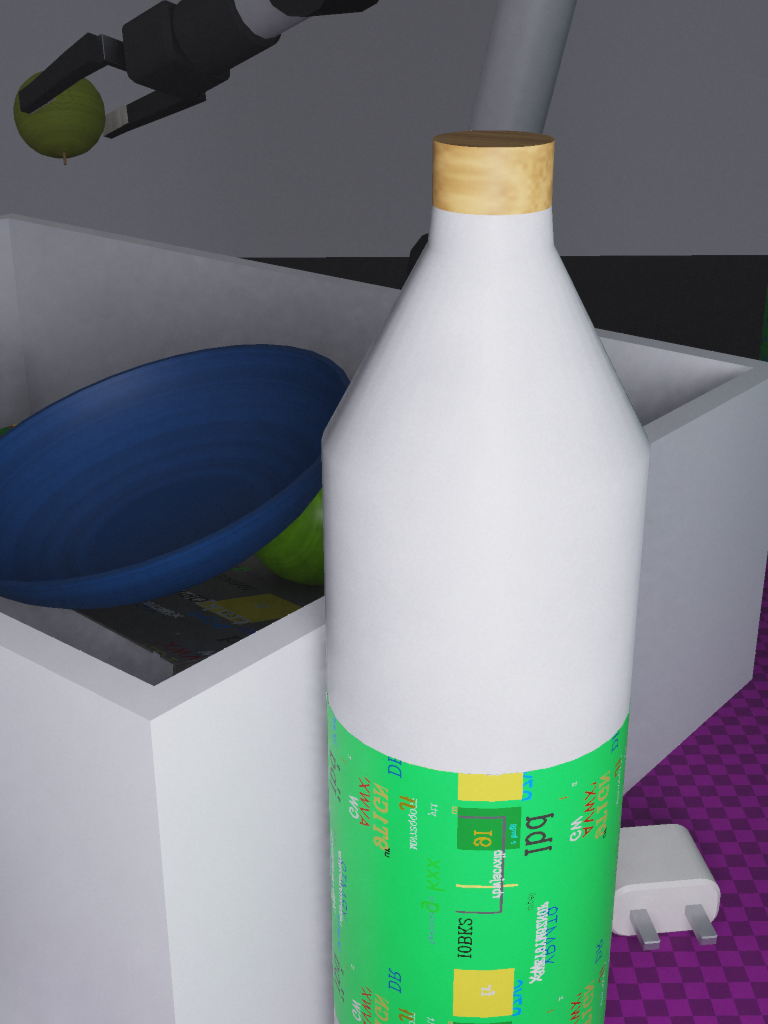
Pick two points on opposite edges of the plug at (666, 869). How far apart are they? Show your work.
Physical size ≈ 4.3 cm
Endpoints: (666, 824), (666, 931)
Size in pixels = 931 - 824 = 107 px
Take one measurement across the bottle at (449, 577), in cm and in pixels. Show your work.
Physical size ≈ 8.4 cm
Endpoints: (324, 577), (639, 577)
Size in pixels = 639 - 324 = 315 px
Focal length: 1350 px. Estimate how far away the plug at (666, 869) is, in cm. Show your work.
Depth = focal length × physical size / size in pixels = 1350 × 4.3 / 107 = 54.3 cm
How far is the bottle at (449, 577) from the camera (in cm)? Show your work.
Depth = focal length × physical size / size in pixels = 1350 × 8.4 / 315 = 36.0 cm
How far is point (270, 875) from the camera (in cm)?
41.3
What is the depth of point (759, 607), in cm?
68.6
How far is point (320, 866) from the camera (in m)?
0.433
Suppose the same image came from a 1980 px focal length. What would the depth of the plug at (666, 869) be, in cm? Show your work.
Depth = focal length × physical size / size in pixels = 1980 × 4.3 / 107 = 79.6 cm
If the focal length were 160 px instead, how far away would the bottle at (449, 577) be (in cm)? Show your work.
Depth = focal length × physical size / size in pixels = 160 × 8.4 / 315 = 4.3 cm
